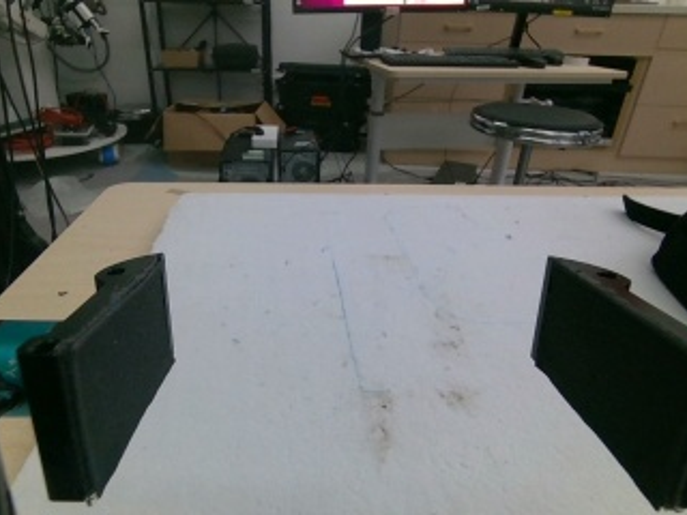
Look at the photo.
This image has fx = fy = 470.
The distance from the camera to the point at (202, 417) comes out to 199 mm.
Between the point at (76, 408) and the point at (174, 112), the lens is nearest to the point at (76, 408).
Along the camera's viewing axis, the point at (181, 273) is 304 mm out.
